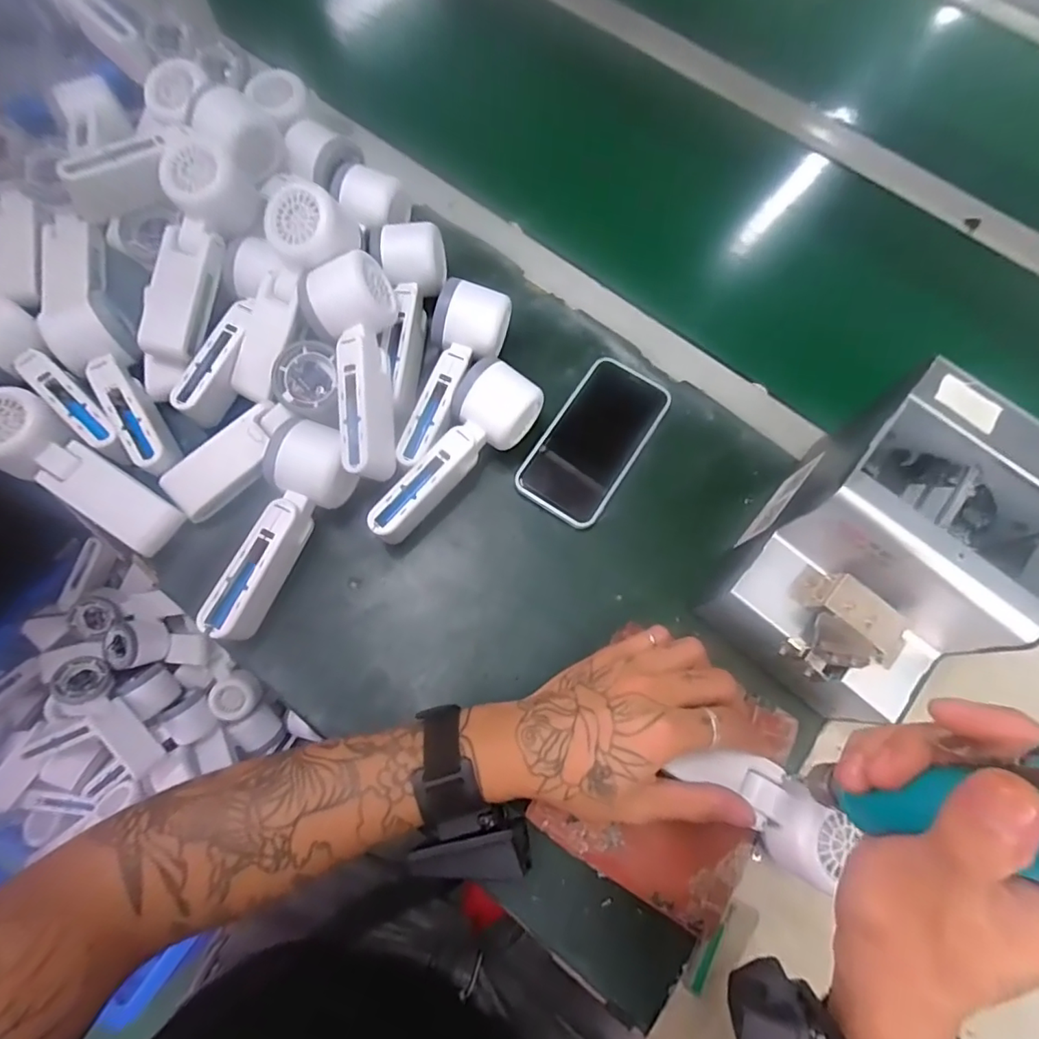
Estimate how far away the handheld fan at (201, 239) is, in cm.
43.1
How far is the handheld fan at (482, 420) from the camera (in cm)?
42.3
